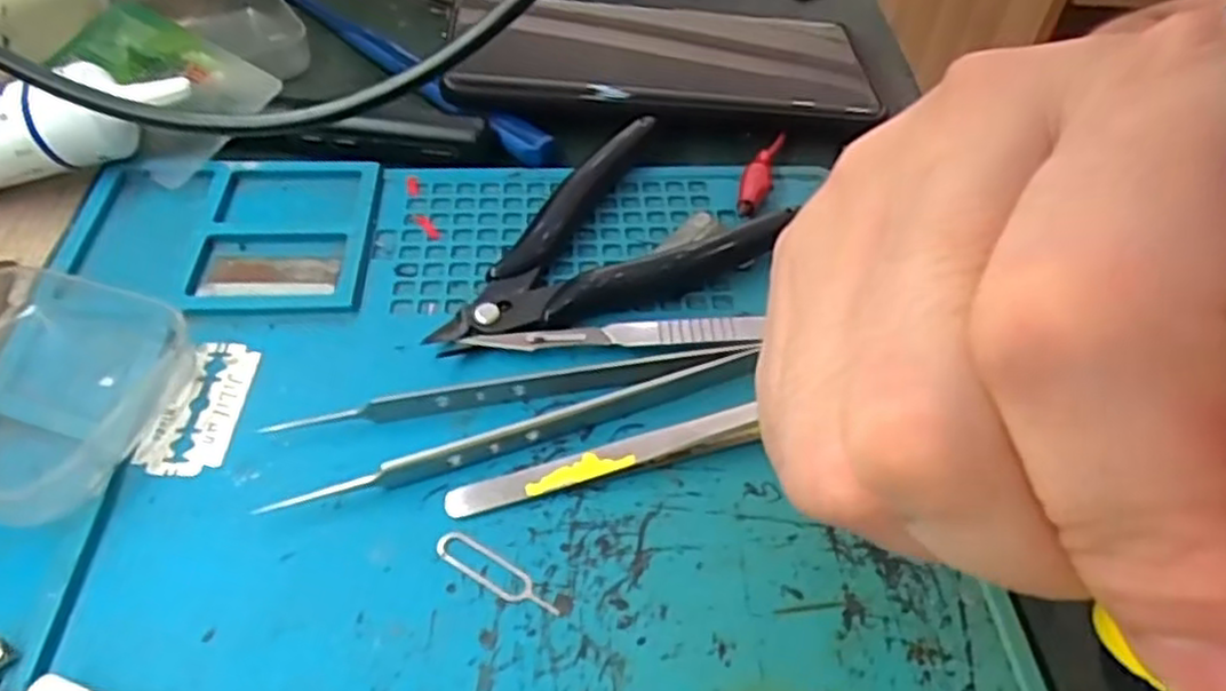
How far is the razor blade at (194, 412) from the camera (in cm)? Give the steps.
Edges: (246, 345), (164, 476)
True size ≈ 4.0 cm
Size in pixels = sqrt((246 - 164)^2 + (476 - 345)^2) = 155 px
Focal length ≈ 820 px
Depth = focal length * true size / size in pixels = 820 * 4.0 / 155 = 21.2 cm
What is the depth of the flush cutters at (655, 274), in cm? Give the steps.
Edges: (653, 118), (428, 343)
True size ≈ 9.7 cm
Size in pixels = sqrt((653 - 428)^2 + (343 - 118)^2) = 318 px
Depth = focal length * true size / size in pixels = 820 * 9.7 / 318 = 25.0 cm
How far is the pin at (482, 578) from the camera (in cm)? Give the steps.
Edges: (439, 538), (559, 616)
True size ≈ 3.2 cm
Size in pixels = sqrt((559 - 439)^2 + (616 - 538)^2) = 143 px
Depth = focal length * true size / size in pixels = 820 * 3.2 / 143 = 18.3 cm
